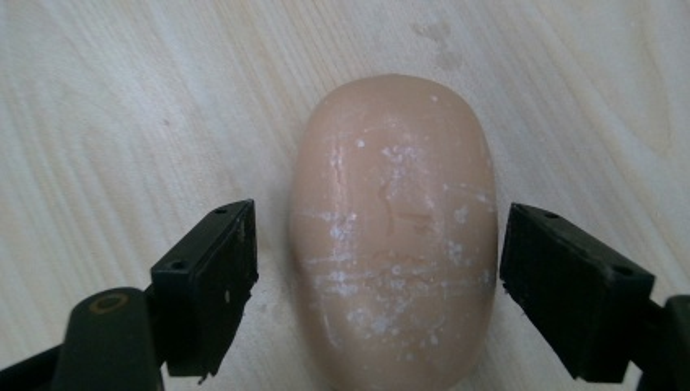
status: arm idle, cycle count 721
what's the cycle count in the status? The cycle count is 721.
What's the depth of the spot at pixel x=337, y=284 in this frame? A rough figure will do. Use a full sentence. As far as I can tell, the spot at pixel x=337, y=284 is 89 mm from the camera.
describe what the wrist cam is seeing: A smooth tan-brown rounded object with whitish marks sits on a light wood-grain surface between two black gripper jaws.
What's the range from the camera to the soap bar at x=396, y=227? A rough figure will do. Use a full sentence. The soap bar at x=396, y=227 lies at roughly 89 mm from the camera.
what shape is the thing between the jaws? It's an elongated oval with rounded edges.
Q: distance between the soap bar at x=396, y=227 and the spot at pixel x=337, y=284? A rough figure will do. Use a full sentence. The actual distance between the soap bar at x=396, y=227 and the spot at pixel x=337, y=284 is close to 21 mm.
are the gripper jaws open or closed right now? open
